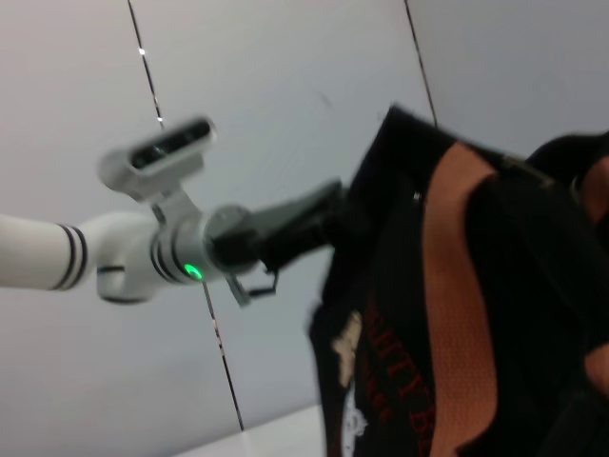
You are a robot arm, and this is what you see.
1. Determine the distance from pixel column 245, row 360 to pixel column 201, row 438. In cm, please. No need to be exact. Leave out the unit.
12
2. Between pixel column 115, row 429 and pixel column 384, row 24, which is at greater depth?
pixel column 384, row 24
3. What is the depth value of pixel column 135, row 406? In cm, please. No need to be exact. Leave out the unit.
76
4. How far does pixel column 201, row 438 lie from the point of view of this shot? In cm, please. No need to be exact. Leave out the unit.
79
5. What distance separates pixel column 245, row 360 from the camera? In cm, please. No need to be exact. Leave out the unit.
81
